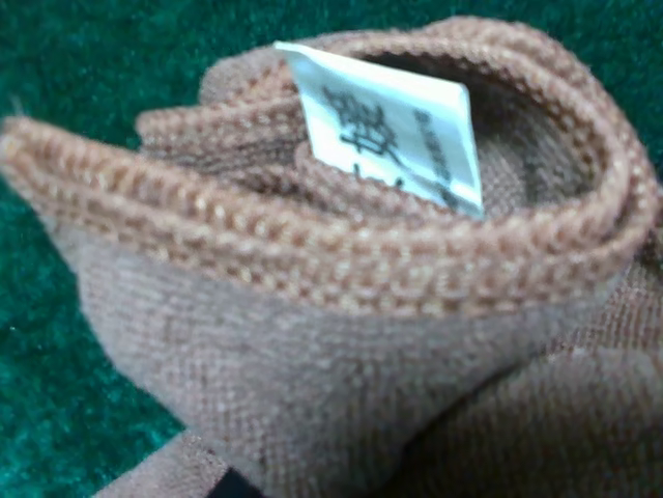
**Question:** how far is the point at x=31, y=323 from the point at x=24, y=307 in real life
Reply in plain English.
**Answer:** Taking depth into account, the point at x=24, y=307 and the point at x=31, y=323 are 0.004 metres apart.

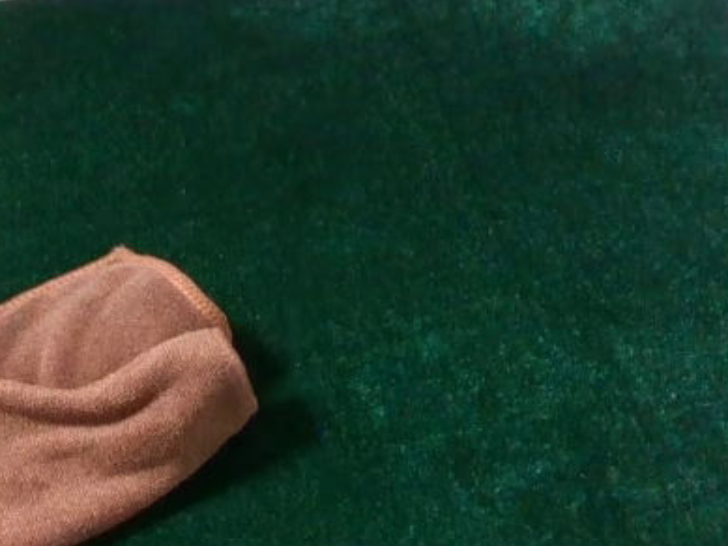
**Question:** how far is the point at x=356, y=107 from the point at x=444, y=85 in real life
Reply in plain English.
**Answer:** Taking depth into account, the point at x=444, y=85 and the point at x=356, y=107 are 0.049 metres apart.

